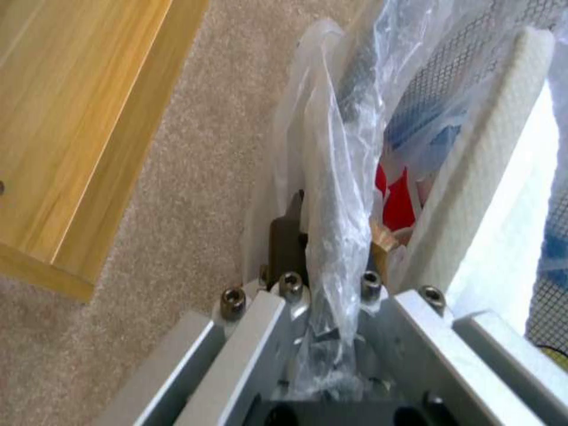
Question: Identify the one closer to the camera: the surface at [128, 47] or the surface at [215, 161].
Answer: The surface at [128, 47]

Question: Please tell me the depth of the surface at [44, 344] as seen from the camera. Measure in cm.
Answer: Around 34.0 centimetres

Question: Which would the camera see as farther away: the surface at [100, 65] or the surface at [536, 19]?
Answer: The surface at [100, 65]

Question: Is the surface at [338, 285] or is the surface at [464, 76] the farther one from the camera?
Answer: The surface at [464, 76]

